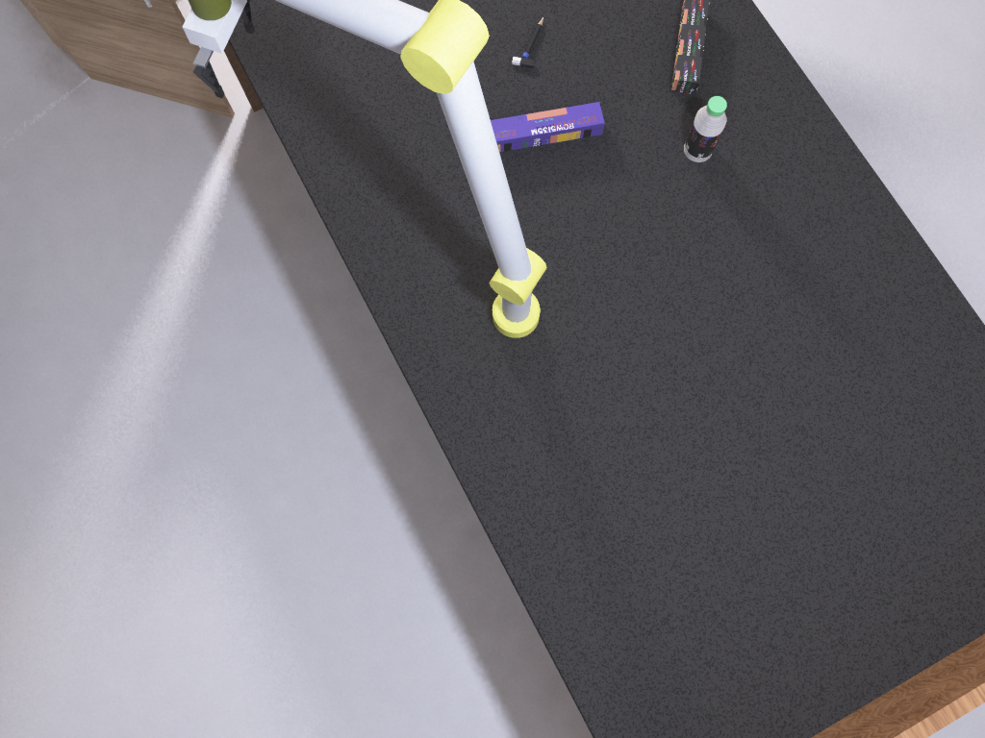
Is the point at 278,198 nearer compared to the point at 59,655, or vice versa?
the point at 59,655

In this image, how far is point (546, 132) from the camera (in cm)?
153.7

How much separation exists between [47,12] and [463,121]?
1722mm

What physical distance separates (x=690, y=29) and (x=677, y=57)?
0.061m

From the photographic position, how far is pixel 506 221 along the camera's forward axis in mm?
1127

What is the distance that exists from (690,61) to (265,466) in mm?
1324

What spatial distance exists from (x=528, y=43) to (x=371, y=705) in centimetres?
145.0

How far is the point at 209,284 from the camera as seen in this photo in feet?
7.462

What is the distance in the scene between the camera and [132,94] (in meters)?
2.422

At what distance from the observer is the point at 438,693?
6.595 feet

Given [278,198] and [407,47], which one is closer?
[407,47]

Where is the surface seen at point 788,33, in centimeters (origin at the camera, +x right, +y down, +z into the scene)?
(81.9, -93.1, 245.6)

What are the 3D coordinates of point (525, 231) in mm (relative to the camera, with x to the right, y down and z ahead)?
(57, -238, 1531)

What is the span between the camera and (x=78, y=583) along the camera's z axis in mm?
2080

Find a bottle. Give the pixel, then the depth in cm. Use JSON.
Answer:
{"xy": [706, 130], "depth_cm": 146.5}

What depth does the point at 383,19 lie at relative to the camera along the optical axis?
0.856 metres

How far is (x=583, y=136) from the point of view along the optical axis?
157.4cm

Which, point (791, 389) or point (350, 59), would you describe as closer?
point (791, 389)
